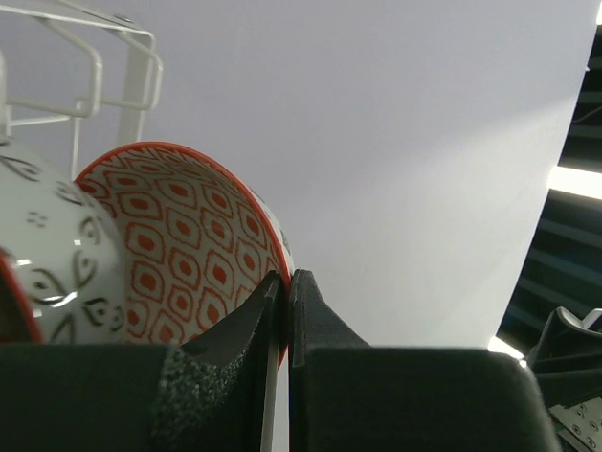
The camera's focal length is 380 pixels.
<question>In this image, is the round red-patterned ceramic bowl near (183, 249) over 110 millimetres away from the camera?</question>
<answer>Yes</answer>
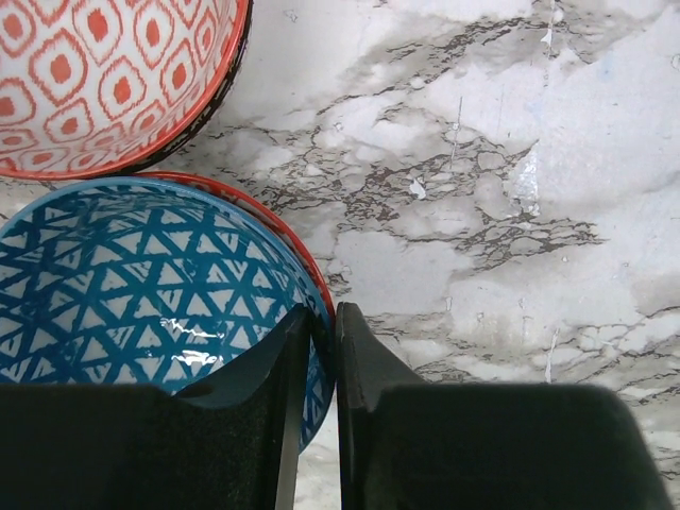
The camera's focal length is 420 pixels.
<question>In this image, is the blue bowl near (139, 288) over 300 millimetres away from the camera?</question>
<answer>No</answer>
